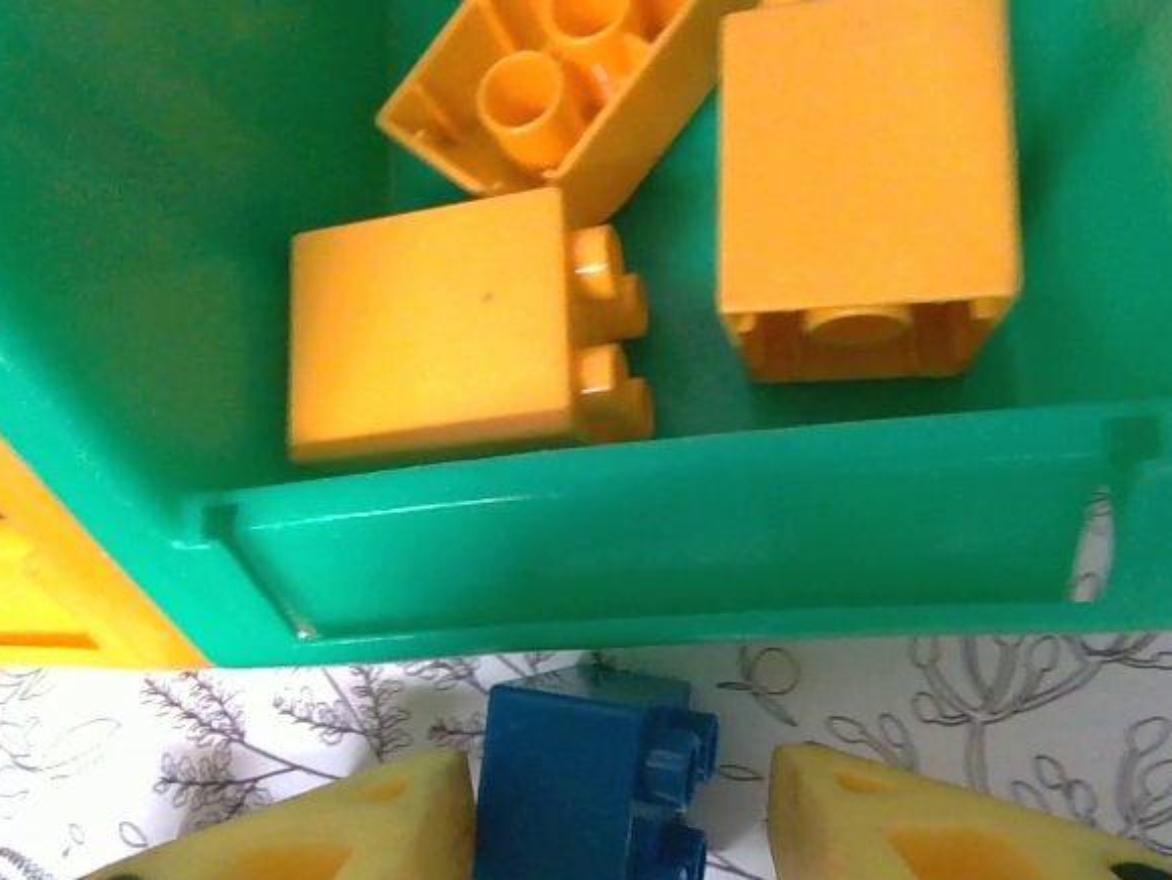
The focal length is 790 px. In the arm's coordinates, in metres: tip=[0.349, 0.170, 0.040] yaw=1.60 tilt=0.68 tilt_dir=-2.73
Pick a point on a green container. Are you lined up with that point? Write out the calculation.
Green container: at (152, 142)
Spot straight below the gripper: (623, 784)
Offset right in the image ≈ -0.044 m
Offset up in the image ≈ 0.072 m
Image right, in the arm's axes = (cos(yaw), sin(yaw)) = (cos(1.60), sin(1.60)) = (-0.029, 1.000)
Image up, in the arm's axes = (-sin(yaw), cos(yaw)) = (-1.000, -0.029)
Move = offset right · image right + offset up · image up = -0.044 · (-0.029, 1.000) + 0.072 · (-1.000, -0.029) = (-0.071, -0.046) m
New position = tip + move = (0.349, 0.170) + (-0.071, -0.046) = (0.278, 0.124) m
Distance to move = √((-0.071)² + (-0.046)²) = 0.085 m
Lined up (within 0.02 m)? 0.085 ≥ 0.02, so no
